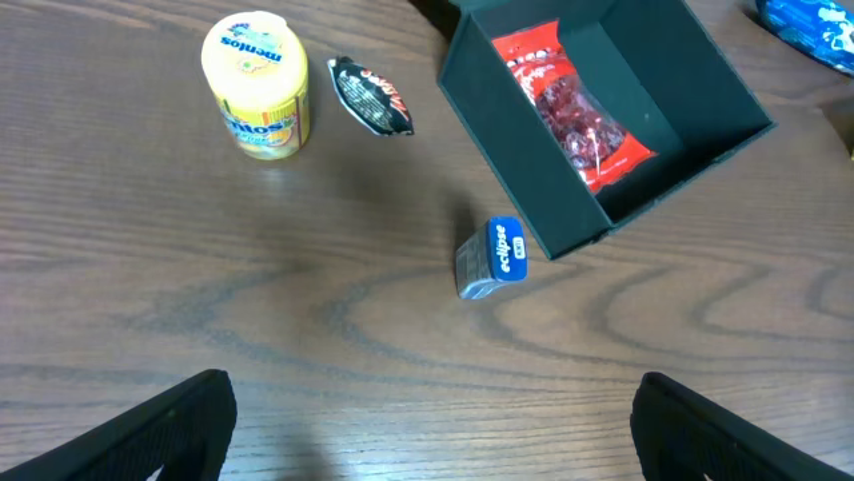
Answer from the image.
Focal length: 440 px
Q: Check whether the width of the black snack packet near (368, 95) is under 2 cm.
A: No
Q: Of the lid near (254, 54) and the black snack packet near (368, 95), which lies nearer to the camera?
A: The lid
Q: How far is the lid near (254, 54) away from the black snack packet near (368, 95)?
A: 10.8 cm
